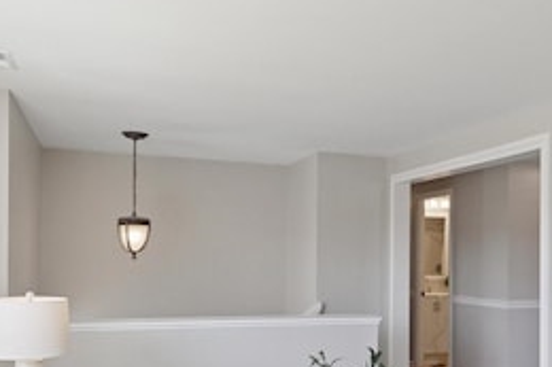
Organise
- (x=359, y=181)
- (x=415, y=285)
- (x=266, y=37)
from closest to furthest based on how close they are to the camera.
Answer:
1. (x=266, y=37)
2. (x=359, y=181)
3. (x=415, y=285)

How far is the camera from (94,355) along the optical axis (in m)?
4.12

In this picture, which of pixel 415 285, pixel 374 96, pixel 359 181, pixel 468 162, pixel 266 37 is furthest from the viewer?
pixel 415 285

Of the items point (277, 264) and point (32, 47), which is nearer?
point (32, 47)

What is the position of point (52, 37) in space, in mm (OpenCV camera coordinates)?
(-986, -637, 3002)

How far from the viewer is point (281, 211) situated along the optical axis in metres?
6.59

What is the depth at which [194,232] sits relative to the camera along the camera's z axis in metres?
6.33

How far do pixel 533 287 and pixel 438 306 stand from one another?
2.12m

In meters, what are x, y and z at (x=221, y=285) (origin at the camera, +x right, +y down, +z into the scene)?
(-0.53, 1.05, 6.36)

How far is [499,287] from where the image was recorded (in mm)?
6041

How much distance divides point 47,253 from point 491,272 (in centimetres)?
431

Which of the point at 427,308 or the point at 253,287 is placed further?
the point at 427,308

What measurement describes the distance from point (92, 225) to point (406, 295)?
9.95 feet

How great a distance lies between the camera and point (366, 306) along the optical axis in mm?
5684

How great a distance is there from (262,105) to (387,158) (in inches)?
83.4

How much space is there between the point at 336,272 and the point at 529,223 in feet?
6.78

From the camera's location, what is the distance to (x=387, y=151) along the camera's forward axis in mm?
5620

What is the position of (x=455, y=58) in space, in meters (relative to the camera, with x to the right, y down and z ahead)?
(0.88, -0.60, 3.06)

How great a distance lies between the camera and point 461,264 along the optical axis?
22.2ft

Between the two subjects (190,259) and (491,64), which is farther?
(190,259)

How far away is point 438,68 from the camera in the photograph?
323 centimetres

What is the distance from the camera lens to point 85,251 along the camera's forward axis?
6.04 m

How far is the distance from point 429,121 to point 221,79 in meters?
1.60
